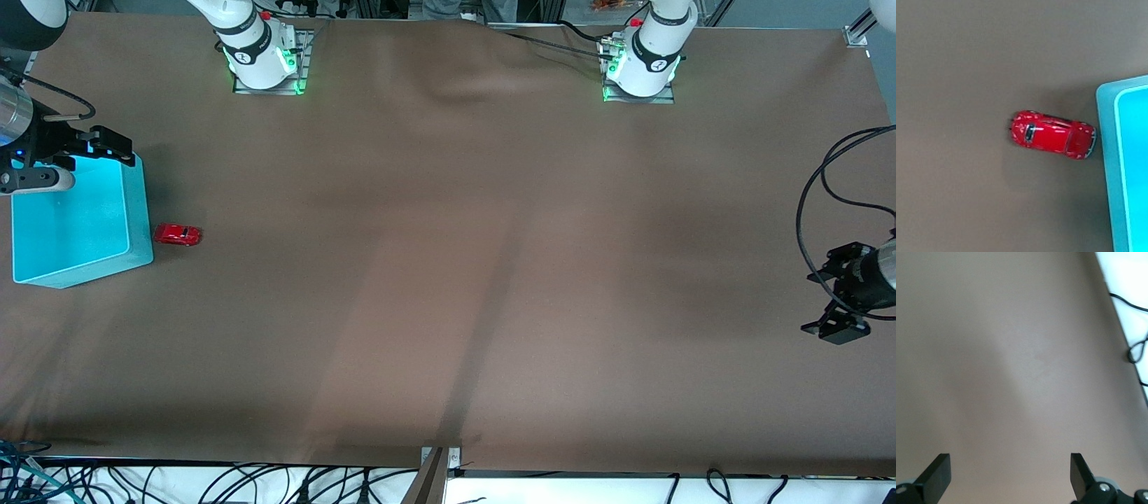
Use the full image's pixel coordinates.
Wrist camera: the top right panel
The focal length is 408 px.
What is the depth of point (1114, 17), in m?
0.495
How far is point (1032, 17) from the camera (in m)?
0.493
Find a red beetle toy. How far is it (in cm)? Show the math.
Location: (1053, 136)
Opposite edges: (1010, 124), (1095, 145)
Size in the image = sqrt((1095 - 1010)^2 + (145 - 124)^2) = 88 px
Real size: about 11.3 cm
Distance from the camera = focal length * real size / size in the image = 408 * 11.3 / 88 = 52.4 cm
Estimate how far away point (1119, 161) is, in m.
0.444
